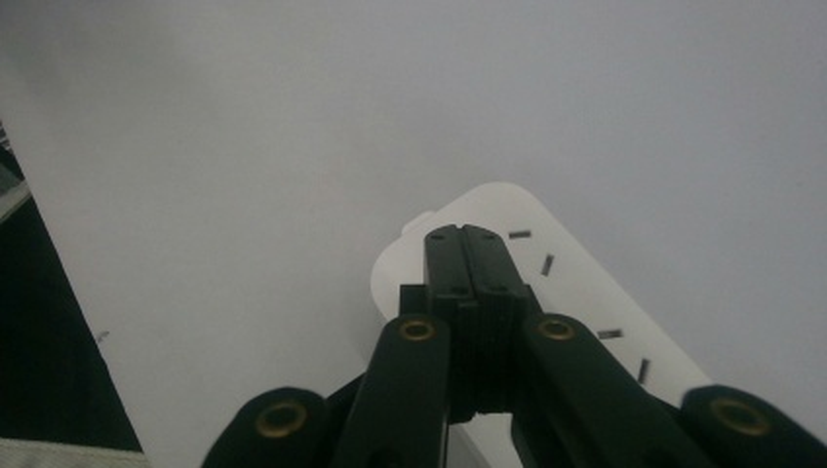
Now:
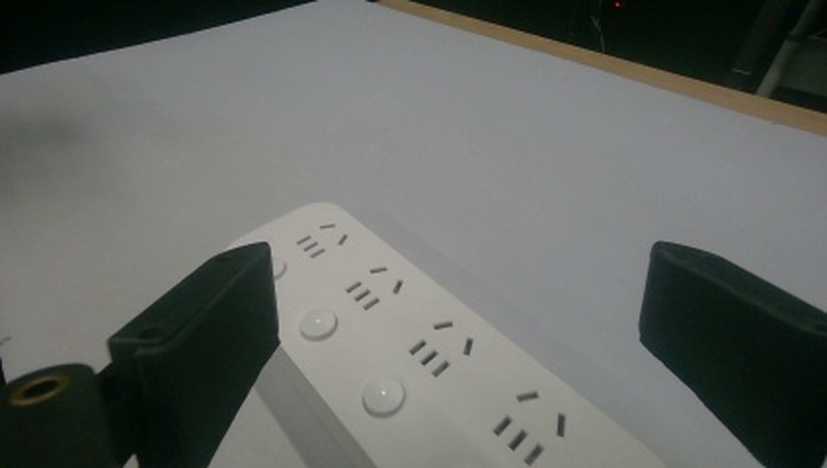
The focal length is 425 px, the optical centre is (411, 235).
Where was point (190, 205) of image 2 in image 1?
[287, 130]
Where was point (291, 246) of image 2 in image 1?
hidden
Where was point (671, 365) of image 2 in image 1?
on the gripper
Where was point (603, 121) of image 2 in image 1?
out of view
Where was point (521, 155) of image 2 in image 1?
[771, 75]
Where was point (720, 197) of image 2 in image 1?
out of view
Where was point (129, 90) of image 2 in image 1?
out of view
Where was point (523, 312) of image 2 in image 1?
[777, 376]
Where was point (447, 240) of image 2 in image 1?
[660, 233]
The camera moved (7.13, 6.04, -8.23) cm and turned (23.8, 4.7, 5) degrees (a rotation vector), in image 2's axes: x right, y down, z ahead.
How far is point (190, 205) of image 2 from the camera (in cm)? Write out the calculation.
In image 1: (287, 130)
Lens distortion: small
With the camera's turn undone = (287, 130) rotated by (-23.8, -4.7, -5) degrees = (248, 322)
Disparity in y = 322 - 205 = 117 px
Pixels from centre = 322 - 235 = 87 px
Depth = (focal length * move down - pixels from centre * move ahead) / disparity = (425 * 6.04 - 87 * (-8.23)) / 117 = (2567 - (-716.01)) / 117 = 3283.01 / 117 = 28.1 cm
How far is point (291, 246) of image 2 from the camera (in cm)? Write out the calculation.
In image 1: hidden, so can't triangulate
Depth by eye ≈ 20.7 cm
